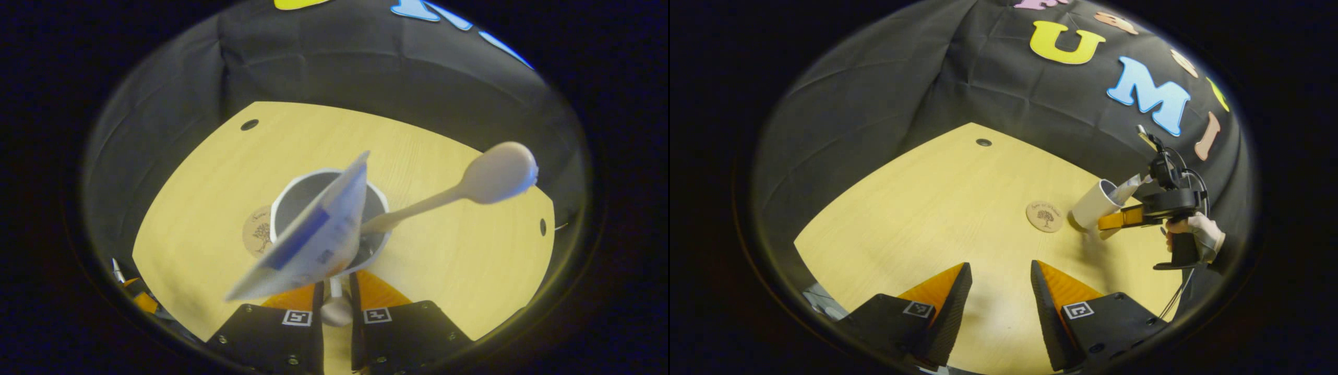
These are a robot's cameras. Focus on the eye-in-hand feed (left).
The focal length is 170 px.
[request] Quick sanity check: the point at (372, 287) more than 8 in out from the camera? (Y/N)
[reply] N
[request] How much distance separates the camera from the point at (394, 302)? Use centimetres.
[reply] The camera is 8.1 cm from the point at (394, 302).
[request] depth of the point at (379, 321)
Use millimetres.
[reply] About 61 mm from the camera.
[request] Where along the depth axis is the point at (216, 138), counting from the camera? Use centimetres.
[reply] Close to 35.6 cm.
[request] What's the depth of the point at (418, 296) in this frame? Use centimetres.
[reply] I'd estimate 14.1 cm.
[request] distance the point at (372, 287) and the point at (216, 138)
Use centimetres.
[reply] Somewhere around 49.2 cm.
